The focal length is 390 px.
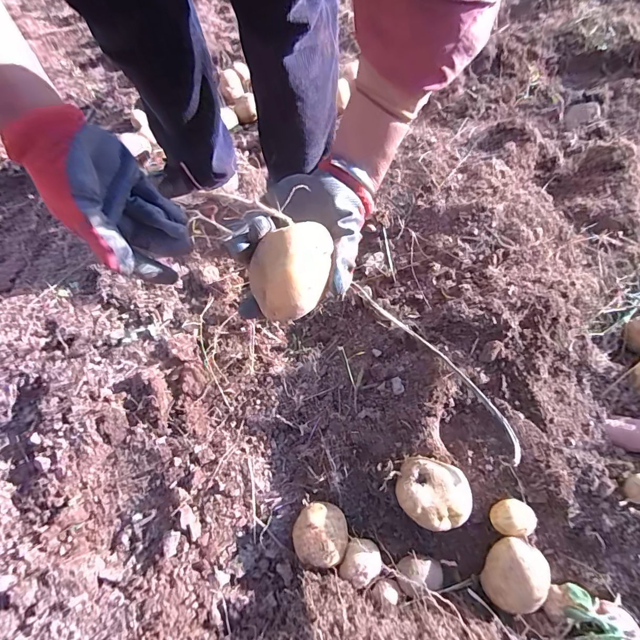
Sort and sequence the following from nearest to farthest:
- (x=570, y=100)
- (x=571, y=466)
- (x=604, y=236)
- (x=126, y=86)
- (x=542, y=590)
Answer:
(x=542, y=590) < (x=571, y=466) < (x=604, y=236) < (x=570, y=100) < (x=126, y=86)

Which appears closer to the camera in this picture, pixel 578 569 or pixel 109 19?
pixel 578 569

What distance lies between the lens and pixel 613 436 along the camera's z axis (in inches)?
16.95

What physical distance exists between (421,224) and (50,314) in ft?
1.901

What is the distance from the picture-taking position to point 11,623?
411 mm

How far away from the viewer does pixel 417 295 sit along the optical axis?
1.777ft

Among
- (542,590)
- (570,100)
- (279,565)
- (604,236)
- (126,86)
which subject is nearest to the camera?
(542,590)

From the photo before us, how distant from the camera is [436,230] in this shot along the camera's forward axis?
0.592 m

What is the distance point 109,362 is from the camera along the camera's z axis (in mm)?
558

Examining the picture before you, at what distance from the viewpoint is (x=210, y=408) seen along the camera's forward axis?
538mm

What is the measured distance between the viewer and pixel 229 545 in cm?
45.5

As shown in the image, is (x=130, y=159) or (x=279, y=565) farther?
(x=279, y=565)

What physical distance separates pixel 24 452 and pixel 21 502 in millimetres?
62

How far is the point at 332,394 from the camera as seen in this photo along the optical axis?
1.694 ft

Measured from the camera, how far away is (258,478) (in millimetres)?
489

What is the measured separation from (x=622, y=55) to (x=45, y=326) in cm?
132.1

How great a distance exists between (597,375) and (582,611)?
0.258 meters

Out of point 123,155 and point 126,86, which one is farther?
point 126,86

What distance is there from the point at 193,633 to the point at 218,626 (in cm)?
2.6

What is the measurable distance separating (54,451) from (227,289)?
1.027ft

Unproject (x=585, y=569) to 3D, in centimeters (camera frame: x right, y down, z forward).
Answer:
(28.6, 26.9, 39.1)

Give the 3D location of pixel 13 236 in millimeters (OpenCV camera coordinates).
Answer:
(-646, -174, 861)

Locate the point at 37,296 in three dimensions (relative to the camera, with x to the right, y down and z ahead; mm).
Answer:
(-431, -34, 616)
